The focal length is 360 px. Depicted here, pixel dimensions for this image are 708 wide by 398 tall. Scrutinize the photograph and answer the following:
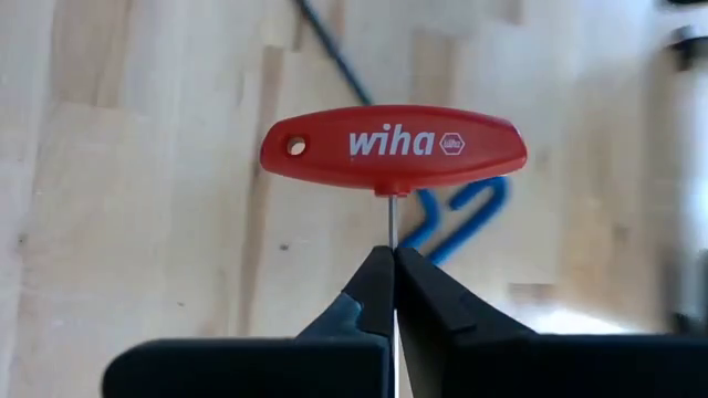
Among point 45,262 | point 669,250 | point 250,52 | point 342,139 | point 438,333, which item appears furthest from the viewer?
point 669,250

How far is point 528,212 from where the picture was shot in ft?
0.823

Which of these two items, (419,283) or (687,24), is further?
(687,24)

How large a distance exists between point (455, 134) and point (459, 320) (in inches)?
2.16

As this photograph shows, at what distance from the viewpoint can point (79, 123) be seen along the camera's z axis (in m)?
0.159

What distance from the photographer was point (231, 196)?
0.181 m

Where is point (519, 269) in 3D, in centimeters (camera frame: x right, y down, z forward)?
(11.0, 4.8, 24.7)

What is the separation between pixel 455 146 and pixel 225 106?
0.423ft

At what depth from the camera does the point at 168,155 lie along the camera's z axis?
0.562 ft

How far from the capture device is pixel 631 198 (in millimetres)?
290

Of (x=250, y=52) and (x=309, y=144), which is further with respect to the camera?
(x=250, y=52)

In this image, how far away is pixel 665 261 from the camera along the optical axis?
305mm

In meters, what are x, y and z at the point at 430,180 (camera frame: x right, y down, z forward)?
(0.020, -0.005, 0.101)

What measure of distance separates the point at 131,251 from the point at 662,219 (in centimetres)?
39.0

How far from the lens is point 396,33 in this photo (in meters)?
0.216

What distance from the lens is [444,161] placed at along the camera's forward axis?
0.326ft

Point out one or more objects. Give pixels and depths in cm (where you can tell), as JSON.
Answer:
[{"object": "thin steel shaft", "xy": [394, 221]}, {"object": "red T-handled hex key", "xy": [394, 148], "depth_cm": 9.9}]

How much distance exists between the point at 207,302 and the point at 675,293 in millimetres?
375
